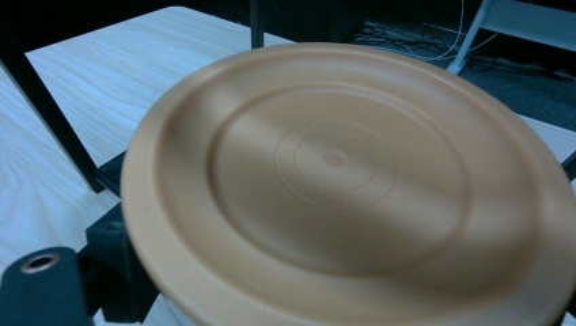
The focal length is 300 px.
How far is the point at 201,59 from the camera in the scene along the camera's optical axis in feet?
1.220

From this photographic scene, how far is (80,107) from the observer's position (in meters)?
0.290

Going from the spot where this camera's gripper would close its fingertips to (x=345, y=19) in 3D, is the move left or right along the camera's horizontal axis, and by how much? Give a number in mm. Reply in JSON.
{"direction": "right", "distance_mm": 334}

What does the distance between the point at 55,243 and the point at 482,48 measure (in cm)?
215.2

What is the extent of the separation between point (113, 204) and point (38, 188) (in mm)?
62

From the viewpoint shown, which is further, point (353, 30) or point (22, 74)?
point (353, 30)

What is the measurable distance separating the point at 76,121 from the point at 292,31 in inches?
58.57

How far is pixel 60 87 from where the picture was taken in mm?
313

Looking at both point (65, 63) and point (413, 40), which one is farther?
point (413, 40)

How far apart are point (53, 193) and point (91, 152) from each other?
0.148ft

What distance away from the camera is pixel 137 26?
43.2 centimetres

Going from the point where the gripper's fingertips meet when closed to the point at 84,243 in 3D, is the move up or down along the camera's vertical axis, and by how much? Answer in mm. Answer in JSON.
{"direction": "down", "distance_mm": 46}

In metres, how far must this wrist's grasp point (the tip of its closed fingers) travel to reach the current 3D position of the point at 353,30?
2.018

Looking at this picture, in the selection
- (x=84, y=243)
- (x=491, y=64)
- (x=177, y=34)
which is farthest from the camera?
(x=491, y=64)

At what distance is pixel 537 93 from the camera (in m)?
1.520

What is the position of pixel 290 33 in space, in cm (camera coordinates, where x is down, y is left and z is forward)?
(-69.6, -1.3, 158.3)

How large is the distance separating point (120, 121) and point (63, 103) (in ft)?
0.231

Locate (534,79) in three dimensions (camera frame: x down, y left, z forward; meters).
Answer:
(-0.462, -1.369, 1.624)

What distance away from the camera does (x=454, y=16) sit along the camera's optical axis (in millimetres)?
1823

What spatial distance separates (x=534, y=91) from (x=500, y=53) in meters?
0.339

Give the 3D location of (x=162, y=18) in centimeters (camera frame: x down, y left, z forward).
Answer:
(-22.6, 19.6, 45.9)

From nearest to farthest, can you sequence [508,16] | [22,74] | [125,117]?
[22,74]
[125,117]
[508,16]

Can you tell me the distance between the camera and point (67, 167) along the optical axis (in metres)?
0.235

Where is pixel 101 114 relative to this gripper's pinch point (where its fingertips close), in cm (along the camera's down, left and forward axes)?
(-5.3, 18.9, 17.1)

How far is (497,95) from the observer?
1.487 m

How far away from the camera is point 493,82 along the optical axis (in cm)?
157.9

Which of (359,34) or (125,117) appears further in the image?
(359,34)
